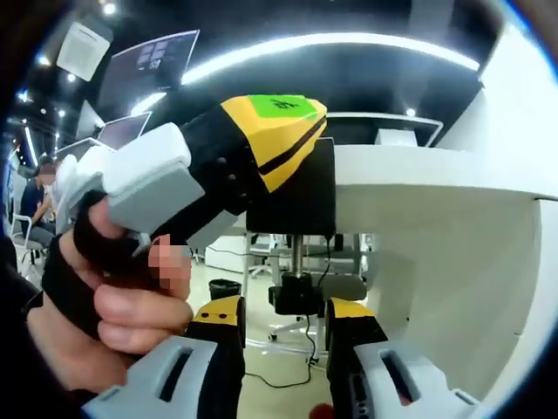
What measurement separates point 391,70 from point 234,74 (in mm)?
2406

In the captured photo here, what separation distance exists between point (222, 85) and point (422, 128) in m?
3.908

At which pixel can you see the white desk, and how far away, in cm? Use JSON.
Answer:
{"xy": [418, 175], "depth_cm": 8.4}

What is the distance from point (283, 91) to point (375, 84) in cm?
151.6

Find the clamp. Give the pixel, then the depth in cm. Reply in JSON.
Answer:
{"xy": [301, 196], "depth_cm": 9.8}

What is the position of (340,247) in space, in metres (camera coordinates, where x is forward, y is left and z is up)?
(0.630, -0.190, -0.135)

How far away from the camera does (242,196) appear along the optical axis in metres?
0.086

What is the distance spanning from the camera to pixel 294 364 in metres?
0.714

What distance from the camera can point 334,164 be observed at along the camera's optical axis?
0.097 metres

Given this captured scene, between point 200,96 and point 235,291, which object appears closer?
point 235,291

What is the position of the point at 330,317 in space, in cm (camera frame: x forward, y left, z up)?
(7.9, -2.2, -5.3)

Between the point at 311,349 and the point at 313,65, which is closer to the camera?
the point at 311,349

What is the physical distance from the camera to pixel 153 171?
1.68 inches

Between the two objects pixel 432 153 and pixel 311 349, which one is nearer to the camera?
pixel 432 153

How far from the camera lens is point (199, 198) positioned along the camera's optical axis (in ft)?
0.215

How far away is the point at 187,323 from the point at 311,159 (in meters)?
0.112

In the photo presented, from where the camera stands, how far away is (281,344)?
0.918m

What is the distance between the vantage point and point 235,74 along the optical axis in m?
2.217

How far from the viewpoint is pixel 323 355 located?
763 millimetres
